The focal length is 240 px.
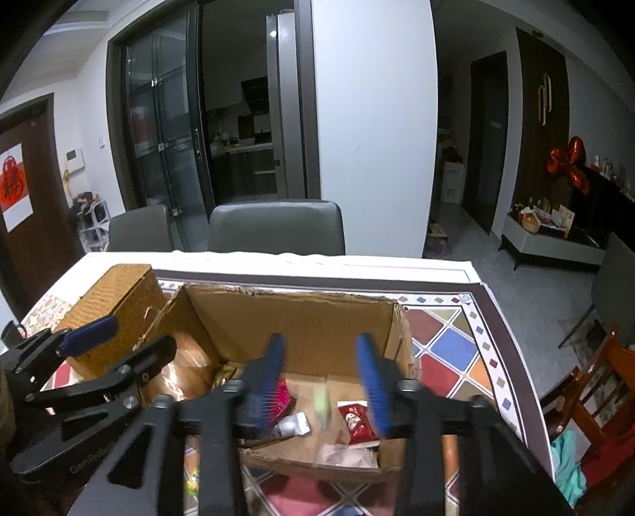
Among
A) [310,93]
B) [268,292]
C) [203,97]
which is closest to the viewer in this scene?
[268,292]

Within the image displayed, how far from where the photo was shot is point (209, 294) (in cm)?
24.2

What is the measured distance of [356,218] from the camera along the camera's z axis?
4.241ft

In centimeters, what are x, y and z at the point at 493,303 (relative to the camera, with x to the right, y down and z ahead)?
(34.2, 6.1, 39.7)

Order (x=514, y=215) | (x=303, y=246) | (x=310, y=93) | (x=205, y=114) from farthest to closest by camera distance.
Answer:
1. (x=514, y=215)
2. (x=205, y=114)
3. (x=310, y=93)
4. (x=303, y=246)

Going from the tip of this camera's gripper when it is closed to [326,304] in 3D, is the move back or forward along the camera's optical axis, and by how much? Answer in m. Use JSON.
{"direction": "forward", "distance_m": 0.094}

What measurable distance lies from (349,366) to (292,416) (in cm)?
9.3

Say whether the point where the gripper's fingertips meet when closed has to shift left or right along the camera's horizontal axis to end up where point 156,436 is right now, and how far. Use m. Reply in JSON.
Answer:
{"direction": "left", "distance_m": 0.051}

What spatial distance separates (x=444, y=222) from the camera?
2.46m

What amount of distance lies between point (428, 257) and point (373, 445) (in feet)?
4.90

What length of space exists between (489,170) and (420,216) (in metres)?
1.81

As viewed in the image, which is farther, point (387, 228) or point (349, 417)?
point (387, 228)

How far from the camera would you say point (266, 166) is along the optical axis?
9.877ft

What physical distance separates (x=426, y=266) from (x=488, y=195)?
2.47 meters

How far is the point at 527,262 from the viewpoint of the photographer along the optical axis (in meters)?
1.73

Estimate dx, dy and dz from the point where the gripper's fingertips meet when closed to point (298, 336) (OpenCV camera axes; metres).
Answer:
(-0.026, 0.031, 0.127)

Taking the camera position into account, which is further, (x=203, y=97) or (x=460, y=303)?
(x=203, y=97)

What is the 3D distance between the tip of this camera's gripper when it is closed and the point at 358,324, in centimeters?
11.0

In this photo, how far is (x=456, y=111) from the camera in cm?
249.4

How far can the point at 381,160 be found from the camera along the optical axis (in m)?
1.09

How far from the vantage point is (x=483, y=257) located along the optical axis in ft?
6.04

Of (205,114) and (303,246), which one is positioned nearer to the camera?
(303,246)

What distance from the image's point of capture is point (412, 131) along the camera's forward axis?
980 mm

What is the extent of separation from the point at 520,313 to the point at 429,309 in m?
1.48

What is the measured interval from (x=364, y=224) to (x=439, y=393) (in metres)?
1.12

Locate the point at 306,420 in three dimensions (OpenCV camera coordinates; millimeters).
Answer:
(-18, 173, 249)

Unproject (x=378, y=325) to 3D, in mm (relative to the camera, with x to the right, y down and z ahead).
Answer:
(56, 50, 229)
